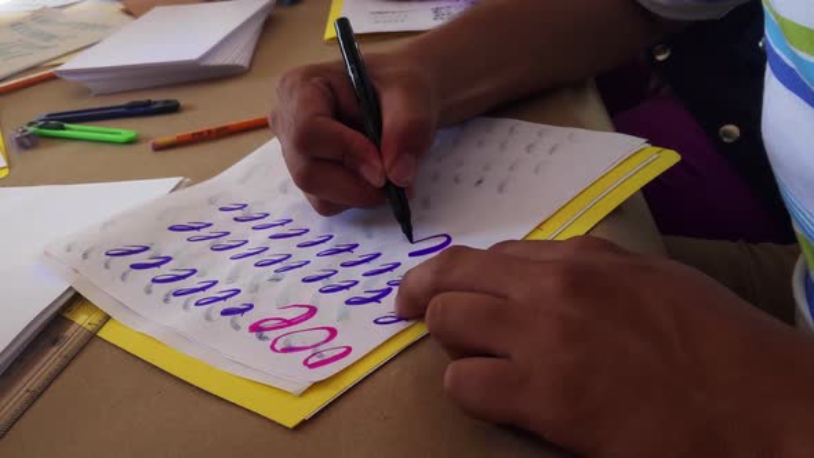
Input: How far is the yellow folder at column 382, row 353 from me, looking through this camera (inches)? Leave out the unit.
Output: 14.9
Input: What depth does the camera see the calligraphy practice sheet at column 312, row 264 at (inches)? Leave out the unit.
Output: 16.9
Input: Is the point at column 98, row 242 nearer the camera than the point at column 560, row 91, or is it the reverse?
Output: point at column 98, row 242
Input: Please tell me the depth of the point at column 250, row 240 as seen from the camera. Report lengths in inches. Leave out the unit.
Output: 17.7
